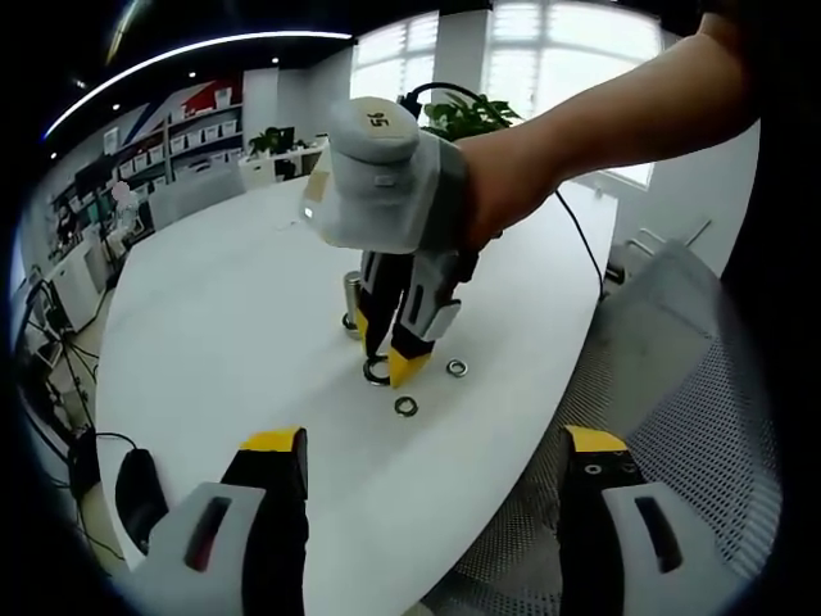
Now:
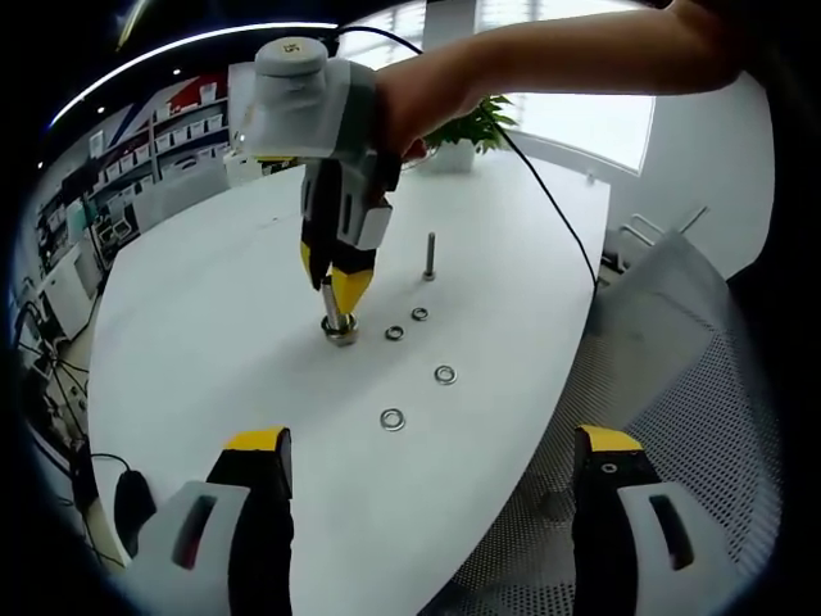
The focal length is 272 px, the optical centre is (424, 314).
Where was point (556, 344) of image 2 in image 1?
[557, 354]
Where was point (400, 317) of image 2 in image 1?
hidden
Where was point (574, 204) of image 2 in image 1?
[581, 219]
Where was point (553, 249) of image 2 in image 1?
[559, 264]
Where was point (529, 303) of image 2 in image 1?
[533, 315]
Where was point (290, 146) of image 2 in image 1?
moved
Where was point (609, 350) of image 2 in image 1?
[609, 361]
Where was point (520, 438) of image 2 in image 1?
[520, 440]
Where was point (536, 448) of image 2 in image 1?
[535, 450]
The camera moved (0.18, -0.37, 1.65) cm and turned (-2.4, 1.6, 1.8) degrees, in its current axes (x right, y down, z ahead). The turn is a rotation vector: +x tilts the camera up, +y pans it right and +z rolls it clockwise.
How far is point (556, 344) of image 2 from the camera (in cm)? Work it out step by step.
In image 1: (557, 354)
Lens distortion: too large to triangulate
Estimated depth ≈ 27.2 cm
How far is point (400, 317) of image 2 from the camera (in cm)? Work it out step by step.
In image 1: hidden, so can't triangulate
Estimated depth ≈ 29.0 cm
